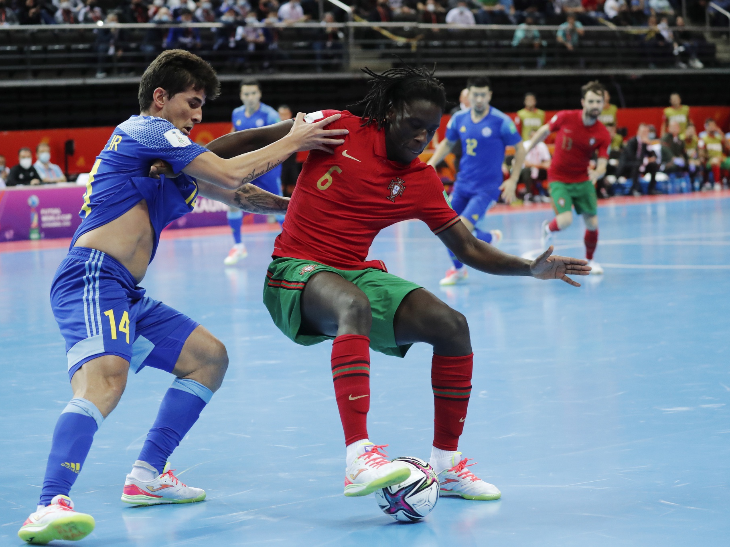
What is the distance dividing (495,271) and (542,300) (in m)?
4.83

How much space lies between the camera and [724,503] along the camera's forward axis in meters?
3.35

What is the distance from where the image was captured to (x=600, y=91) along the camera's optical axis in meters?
10.2

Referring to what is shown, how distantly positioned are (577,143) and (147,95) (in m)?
7.78

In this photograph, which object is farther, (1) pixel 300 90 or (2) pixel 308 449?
(1) pixel 300 90

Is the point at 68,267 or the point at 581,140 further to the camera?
the point at 581,140

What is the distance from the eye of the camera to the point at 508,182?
10.0m

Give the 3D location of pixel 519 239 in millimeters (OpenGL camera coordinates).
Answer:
(2156, 470, -12995)

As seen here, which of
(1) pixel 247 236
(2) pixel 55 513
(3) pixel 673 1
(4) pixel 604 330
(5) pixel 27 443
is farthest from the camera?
(3) pixel 673 1

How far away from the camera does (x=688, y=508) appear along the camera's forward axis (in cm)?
333

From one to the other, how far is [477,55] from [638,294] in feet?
48.6

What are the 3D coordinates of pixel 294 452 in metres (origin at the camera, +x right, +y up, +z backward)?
(-0.32, -0.81, -4.21)

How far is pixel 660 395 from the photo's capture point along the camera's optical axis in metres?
5.00

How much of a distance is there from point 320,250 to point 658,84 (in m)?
25.2

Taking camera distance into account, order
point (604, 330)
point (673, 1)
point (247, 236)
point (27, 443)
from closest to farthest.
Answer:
point (27, 443)
point (604, 330)
point (247, 236)
point (673, 1)

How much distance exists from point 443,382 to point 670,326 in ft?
12.9

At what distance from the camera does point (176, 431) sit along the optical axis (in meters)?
3.66

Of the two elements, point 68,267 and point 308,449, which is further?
point 308,449

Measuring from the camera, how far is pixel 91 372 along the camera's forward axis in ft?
10.6

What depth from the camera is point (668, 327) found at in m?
6.94

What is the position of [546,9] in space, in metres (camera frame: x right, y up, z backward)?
(4.86, 7.07, -24.96)

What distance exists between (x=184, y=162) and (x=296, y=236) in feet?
2.03

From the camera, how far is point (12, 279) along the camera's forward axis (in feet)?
35.1
